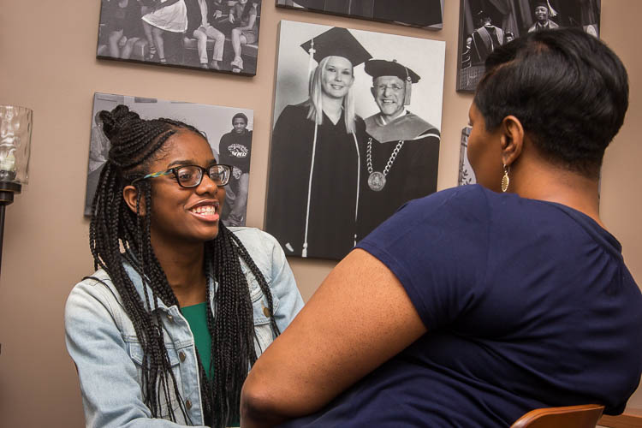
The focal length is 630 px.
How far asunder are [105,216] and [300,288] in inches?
32.1

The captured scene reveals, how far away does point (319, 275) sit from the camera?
8.19ft

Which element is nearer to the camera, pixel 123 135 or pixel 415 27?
pixel 123 135

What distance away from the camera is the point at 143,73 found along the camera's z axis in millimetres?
2381

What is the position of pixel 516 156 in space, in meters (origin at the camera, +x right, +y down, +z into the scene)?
(0.31, -0.09, 1.01)

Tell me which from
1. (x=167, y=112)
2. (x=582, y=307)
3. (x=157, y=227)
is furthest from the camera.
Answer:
(x=167, y=112)

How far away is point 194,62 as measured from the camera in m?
2.40

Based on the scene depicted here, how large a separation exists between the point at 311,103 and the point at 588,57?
1605mm

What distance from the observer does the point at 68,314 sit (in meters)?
1.73

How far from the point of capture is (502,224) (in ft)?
2.90

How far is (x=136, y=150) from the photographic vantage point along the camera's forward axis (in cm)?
201

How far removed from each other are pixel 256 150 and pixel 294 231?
1.17ft

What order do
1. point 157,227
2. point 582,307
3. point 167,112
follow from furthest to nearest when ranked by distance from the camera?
point 167,112 > point 157,227 > point 582,307

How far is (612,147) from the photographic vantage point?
2768mm

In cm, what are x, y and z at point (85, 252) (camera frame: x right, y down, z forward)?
(-87, 14, 230)

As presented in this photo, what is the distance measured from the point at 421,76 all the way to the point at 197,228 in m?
1.21

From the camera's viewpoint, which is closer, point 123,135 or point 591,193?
point 591,193

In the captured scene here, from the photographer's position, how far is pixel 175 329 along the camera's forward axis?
1.88 metres

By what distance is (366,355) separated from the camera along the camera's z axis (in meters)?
0.88

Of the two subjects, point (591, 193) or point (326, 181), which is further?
point (326, 181)

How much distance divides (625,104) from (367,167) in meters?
1.56

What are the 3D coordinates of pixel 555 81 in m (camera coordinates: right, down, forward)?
(0.36, -0.20, 0.96)

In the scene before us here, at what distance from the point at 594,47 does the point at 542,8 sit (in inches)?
75.9
